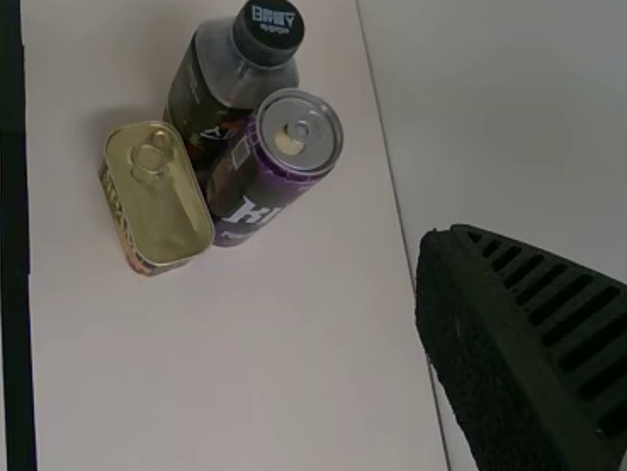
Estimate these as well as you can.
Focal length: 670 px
- Hey, which is nearer the camera, the point at x=16, y=403 or the point at x=508, y=327?
- Comparing how far the point at x=16, y=403 and the point at x=508, y=327 are from the camera, the nearer is the point at x=508, y=327.
- Is it the point at x=361, y=276 or the point at x=187, y=255 that's closer to the camera?
- Checking the point at x=361, y=276 against the point at x=187, y=255, the one with less depth is the point at x=187, y=255.
- Which is further into the scene, the point at x=118, y=220 or the point at x=400, y=28?
- Checking the point at x=118, y=220 against the point at x=400, y=28, the farther from the camera turns out to be the point at x=400, y=28.
- Is the point at x=384, y=99 more than 0.4 metres from where the picture was taken? Write 1 for yes and 0 for no.
- 1
- For the log: distance between the point at x=118, y=220 and the point at x=361, y=276?
- Going straight from the point at x=118, y=220 to the point at x=361, y=276 covers 0.202 metres.
